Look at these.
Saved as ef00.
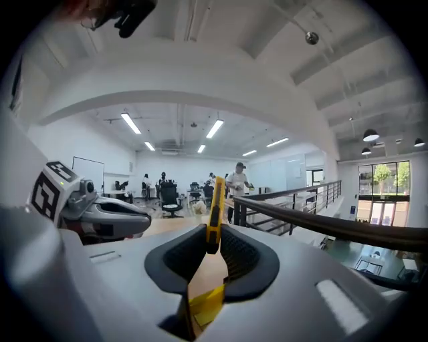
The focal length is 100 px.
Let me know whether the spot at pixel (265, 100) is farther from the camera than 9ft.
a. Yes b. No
b. No
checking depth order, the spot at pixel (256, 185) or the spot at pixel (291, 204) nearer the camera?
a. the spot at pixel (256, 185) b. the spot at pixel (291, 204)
b. the spot at pixel (291, 204)
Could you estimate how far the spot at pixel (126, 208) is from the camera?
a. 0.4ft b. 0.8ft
a. 0.4ft
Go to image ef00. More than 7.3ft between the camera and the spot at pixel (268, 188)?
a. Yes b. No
a. Yes
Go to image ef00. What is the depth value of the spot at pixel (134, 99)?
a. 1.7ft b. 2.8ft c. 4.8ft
b. 2.8ft
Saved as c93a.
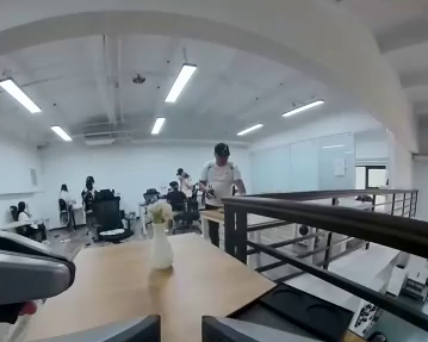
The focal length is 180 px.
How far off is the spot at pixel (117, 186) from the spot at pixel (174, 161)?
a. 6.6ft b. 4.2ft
a. 6.6ft
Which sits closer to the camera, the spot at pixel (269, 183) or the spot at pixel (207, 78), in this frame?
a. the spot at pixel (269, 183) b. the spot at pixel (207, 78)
b. the spot at pixel (207, 78)
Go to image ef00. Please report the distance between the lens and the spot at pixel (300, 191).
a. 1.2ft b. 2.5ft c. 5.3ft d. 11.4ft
c. 5.3ft
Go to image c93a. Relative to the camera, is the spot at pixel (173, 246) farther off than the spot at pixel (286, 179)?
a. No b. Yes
a. No
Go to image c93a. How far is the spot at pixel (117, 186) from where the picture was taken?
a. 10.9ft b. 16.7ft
b. 16.7ft
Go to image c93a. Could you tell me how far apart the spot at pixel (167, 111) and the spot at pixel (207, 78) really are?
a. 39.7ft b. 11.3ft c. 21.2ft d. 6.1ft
d. 6.1ft
